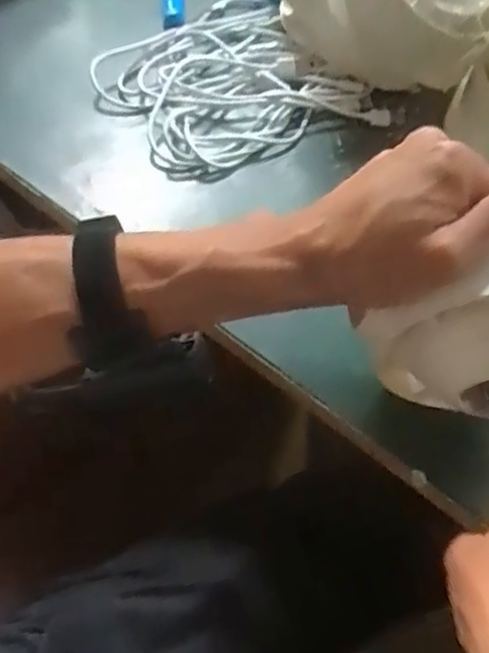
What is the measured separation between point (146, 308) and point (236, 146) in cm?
25.1

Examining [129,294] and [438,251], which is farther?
[129,294]

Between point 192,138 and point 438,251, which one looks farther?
point 192,138

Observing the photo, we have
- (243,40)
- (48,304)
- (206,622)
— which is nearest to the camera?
(48,304)

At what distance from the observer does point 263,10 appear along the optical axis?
0.606m

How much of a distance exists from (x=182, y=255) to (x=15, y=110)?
366mm

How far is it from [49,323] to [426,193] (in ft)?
0.589

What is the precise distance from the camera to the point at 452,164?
0.278m

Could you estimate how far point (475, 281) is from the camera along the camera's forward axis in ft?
0.922

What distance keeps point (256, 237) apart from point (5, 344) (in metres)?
0.130

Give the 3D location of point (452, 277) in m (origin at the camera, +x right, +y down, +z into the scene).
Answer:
(0.089, -0.020, 0.281)

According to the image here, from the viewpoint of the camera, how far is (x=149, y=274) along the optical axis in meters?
0.306

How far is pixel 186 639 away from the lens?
17.16 inches

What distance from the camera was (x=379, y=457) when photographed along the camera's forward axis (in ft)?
1.268

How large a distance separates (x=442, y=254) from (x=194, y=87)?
0.337m

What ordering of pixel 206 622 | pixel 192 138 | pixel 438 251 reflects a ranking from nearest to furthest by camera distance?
pixel 438 251 < pixel 206 622 < pixel 192 138

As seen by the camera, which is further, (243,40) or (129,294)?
(243,40)

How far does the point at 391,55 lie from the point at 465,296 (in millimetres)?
317

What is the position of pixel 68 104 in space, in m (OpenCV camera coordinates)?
(-0.152, -0.190, 0.570)

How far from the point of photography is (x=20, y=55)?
622 millimetres

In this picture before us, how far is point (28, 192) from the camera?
0.505 m

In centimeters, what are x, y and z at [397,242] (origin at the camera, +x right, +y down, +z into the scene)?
(6.4, -3.5, 27.7)

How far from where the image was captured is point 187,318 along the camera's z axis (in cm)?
31.7
